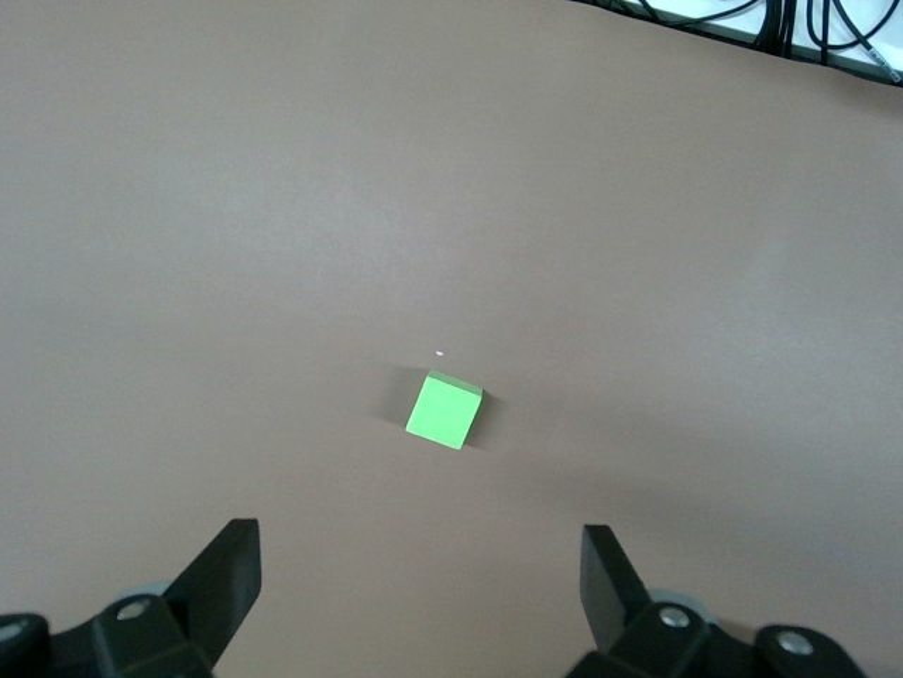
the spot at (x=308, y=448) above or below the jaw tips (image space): Above.
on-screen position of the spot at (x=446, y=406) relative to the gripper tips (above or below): Above.
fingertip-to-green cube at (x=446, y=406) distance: 39.0 cm.
